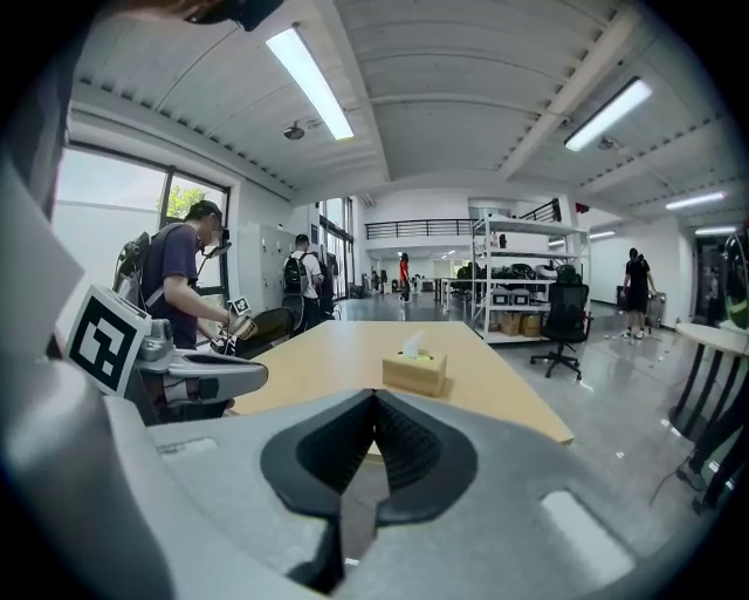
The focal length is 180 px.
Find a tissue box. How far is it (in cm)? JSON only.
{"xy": [423, 374], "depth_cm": 40.9}
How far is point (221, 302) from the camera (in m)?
1.95
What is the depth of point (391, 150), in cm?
194.2
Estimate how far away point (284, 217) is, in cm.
270.2
